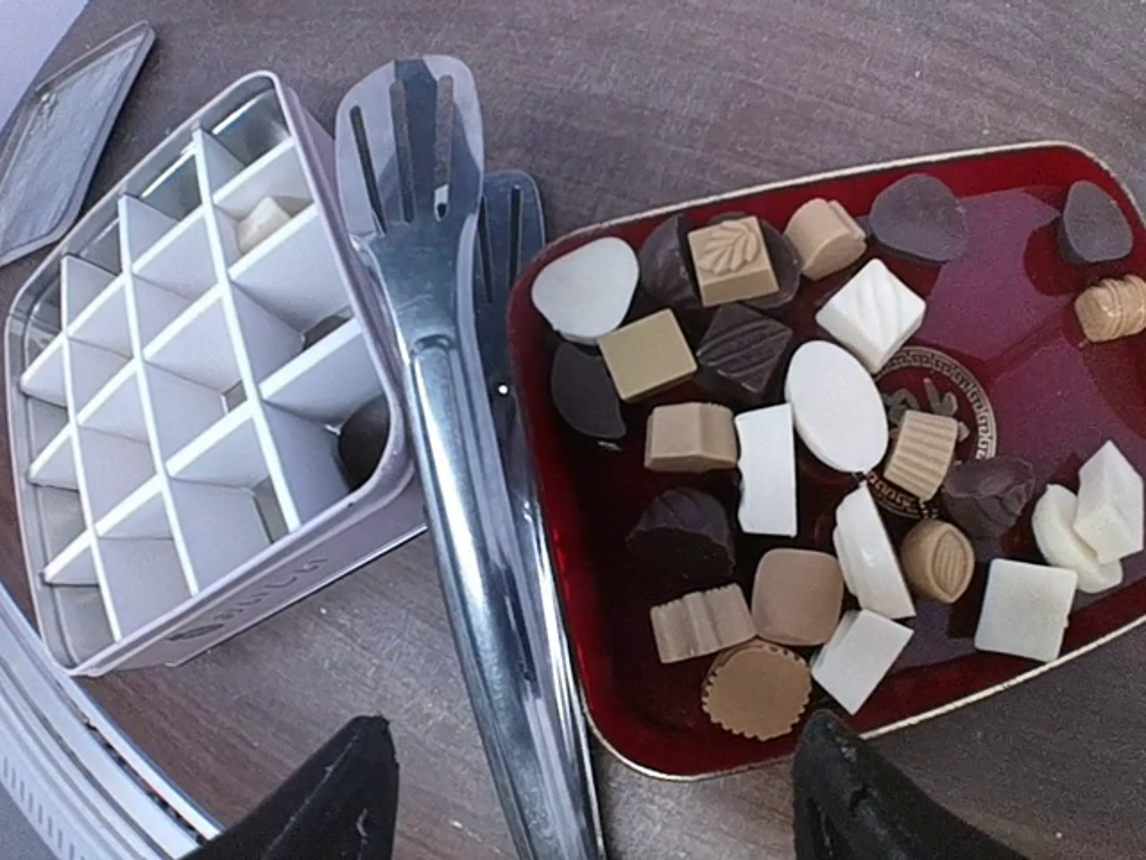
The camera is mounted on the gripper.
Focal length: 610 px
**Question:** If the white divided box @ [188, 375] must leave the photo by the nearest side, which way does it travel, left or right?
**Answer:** Left

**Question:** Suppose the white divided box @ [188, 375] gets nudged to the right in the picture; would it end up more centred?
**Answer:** Yes

